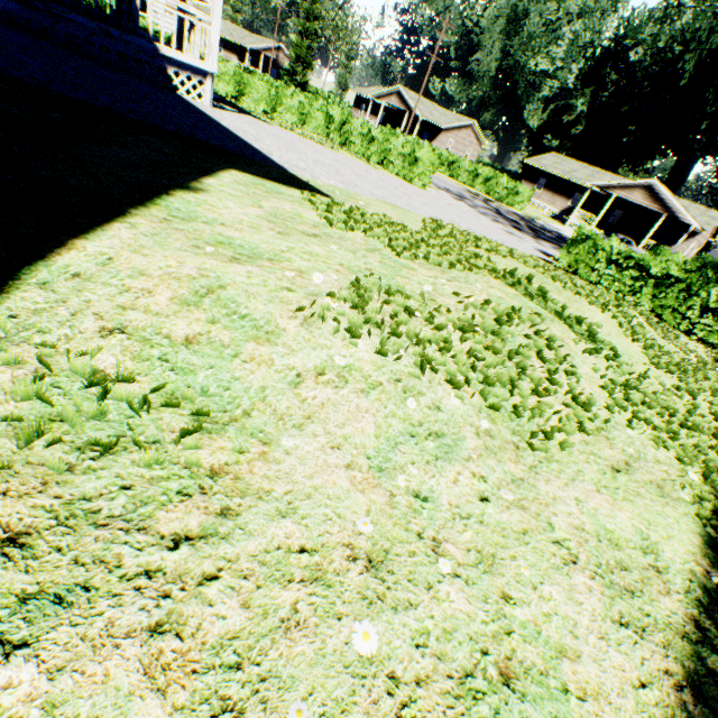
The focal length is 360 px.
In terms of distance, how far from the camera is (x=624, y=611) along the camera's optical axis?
1.82 meters

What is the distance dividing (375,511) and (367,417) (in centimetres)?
54

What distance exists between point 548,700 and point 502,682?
0.19 m

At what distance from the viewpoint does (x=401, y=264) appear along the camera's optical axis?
4.01 meters

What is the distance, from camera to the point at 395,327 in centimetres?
259

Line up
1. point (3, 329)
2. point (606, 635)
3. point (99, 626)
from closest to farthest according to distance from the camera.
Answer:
point (99, 626) → point (606, 635) → point (3, 329)

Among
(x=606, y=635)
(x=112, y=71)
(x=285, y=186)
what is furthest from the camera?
(x=112, y=71)

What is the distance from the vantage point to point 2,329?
1.80 m

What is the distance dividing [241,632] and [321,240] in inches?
131

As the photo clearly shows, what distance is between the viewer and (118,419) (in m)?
1.64

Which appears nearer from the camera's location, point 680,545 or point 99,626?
point 99,626

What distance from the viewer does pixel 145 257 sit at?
7.53 ft

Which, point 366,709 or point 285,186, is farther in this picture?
point 285,186

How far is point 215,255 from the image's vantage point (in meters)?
2.65

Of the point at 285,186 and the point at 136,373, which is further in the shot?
the point at 285,186

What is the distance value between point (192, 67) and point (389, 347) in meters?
11.2

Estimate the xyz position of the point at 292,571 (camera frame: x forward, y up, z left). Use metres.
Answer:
(1.38, -0.82, 0.26)

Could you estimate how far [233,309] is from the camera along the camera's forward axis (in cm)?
223

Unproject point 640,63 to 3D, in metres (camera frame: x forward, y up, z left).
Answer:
(45.00, 37.05, -35.23)

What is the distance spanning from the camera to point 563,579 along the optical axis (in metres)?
1.86

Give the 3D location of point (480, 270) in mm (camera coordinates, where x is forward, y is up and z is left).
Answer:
(4754, 1166, -1612)

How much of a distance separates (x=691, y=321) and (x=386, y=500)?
17.8 m

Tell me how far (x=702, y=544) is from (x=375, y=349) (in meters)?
2.71
